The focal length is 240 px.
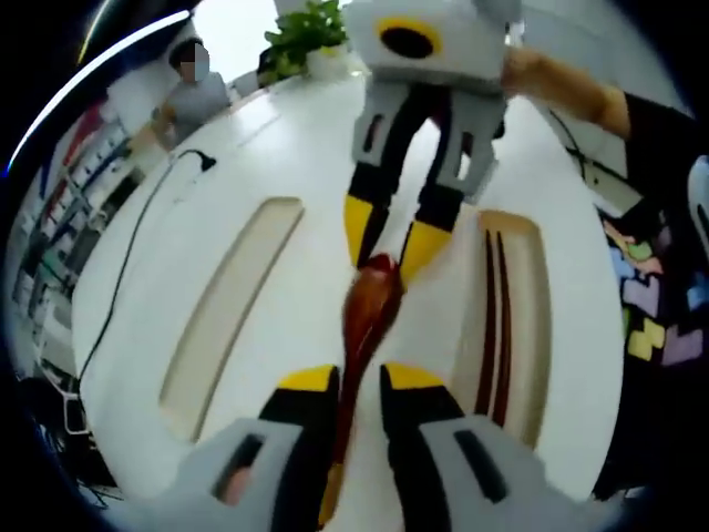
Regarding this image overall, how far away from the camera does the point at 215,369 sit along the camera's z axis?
5.04 inches

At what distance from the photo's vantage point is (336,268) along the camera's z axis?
6.49 inches

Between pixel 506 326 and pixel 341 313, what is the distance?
103 millimetres

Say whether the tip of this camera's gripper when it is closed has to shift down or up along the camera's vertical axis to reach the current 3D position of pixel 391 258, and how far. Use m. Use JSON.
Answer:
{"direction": "up", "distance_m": 0.053}

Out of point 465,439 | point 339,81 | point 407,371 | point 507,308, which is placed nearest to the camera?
point 465,439

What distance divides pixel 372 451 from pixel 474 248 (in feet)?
0.487

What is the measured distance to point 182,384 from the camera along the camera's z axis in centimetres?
12.4

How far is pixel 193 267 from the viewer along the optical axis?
19.5 cm

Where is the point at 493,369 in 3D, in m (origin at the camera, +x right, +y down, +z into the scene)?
(0.075, 0.061, 0.105)

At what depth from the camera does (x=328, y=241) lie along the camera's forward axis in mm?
181

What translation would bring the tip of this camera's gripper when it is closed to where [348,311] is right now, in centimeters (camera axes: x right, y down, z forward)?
(-0.5, -2.2, 0.8)

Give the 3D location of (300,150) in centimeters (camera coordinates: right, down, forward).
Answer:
(-8.5, -15.6, 28.7)

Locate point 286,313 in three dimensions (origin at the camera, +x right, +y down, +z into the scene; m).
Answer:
(-0.052, 0.035, 0.151)

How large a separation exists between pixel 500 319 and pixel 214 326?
0.204 metres

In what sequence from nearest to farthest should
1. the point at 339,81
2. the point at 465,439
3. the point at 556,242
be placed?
the point at 465,439
the point at 556,242
the point at 339,81

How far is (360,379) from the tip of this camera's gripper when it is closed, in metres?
0.016

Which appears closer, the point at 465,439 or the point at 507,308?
the point at 465,439

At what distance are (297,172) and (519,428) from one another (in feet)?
1.017

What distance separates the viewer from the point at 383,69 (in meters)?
0.095

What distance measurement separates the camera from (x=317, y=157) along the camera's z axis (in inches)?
10.38

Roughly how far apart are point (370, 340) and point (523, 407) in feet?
0.335

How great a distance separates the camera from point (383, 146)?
12.5 cm

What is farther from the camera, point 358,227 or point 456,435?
point 358,227

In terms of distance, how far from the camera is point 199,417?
0.352 feet

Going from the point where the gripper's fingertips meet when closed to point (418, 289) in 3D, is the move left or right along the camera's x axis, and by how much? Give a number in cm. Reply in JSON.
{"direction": "right", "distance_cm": 3.9}

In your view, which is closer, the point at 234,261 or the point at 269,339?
the point at 269,339

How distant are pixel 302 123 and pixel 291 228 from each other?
11.11 inches
